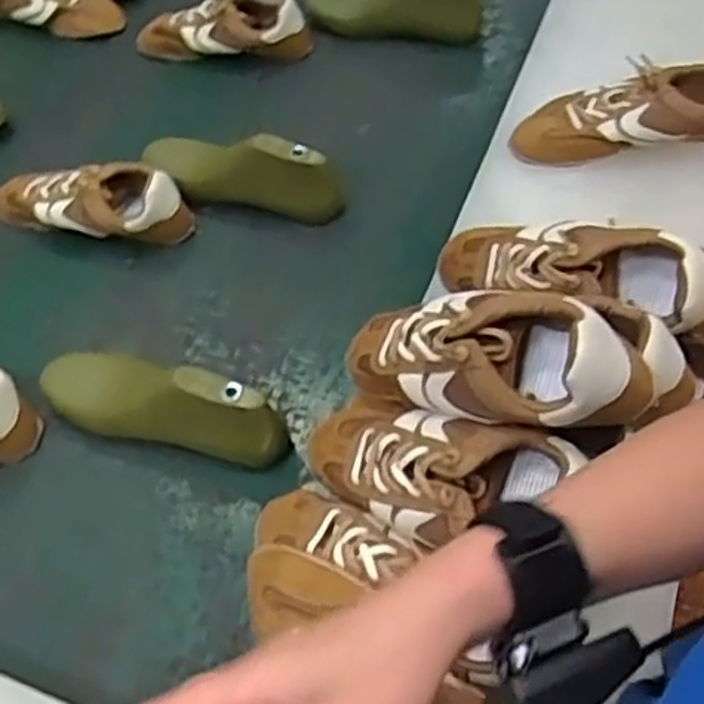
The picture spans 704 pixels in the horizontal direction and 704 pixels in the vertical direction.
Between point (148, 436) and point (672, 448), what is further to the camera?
point (148, 436)

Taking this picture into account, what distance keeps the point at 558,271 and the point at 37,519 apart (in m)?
0.46

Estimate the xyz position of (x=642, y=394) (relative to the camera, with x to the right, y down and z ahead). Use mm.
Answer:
(174, 25, 519)

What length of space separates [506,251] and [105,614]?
0.42 meters

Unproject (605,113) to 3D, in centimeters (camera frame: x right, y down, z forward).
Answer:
(24.5, -23.1, 81.8)

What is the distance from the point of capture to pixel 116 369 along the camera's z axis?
28.92 inches

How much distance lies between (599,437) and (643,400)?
0.04 m

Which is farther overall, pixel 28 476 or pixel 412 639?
pixel 28 476

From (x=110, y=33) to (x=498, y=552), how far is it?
1.01 m

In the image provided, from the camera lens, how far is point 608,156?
0.83 meters

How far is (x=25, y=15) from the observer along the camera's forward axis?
1.14 m

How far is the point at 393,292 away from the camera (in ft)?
2.74

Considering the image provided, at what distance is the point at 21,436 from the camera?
0.75 meters

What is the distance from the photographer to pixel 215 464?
0.72m

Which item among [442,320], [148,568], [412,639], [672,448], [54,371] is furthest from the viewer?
[54,371]

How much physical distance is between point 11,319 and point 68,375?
154mm

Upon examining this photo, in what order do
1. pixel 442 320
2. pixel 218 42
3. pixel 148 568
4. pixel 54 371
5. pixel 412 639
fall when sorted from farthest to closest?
pixel 218 42 > pixel 54 371 > pixel 148 568 > pixel 442 320 > pixel 412 639

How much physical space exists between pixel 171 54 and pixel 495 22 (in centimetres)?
41.7

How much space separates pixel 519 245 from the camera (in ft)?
2.18

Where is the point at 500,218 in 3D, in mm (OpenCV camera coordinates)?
(142, -129, 819)

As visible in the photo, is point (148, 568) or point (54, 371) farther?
point (54, 371)

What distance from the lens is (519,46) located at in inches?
41.16

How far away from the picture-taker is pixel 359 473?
0.60 m
